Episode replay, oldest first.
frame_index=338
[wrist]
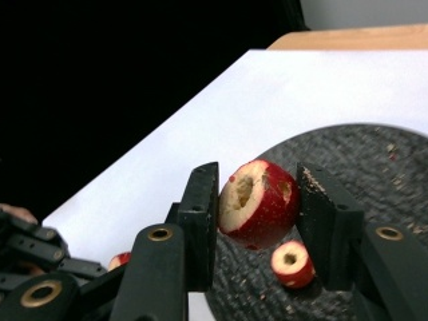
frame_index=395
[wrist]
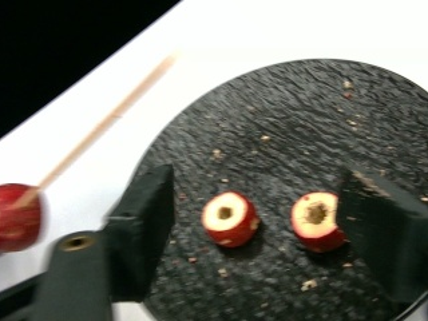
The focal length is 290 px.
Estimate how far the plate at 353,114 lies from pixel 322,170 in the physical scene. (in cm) 4.5cm.
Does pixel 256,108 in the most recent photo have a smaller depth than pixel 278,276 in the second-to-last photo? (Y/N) N.
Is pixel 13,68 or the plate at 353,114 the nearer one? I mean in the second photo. The plate at 353,114.
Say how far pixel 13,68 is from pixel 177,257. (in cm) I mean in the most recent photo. 69.3cm.
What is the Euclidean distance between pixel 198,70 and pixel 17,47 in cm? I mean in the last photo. 52.4cm.
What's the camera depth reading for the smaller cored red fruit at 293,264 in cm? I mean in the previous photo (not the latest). 19.2cm.
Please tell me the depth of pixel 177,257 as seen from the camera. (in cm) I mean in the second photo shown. 17.6cm.
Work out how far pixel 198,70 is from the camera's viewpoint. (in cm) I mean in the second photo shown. 34.1cm.
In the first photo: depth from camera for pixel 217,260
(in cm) 24.1cm.
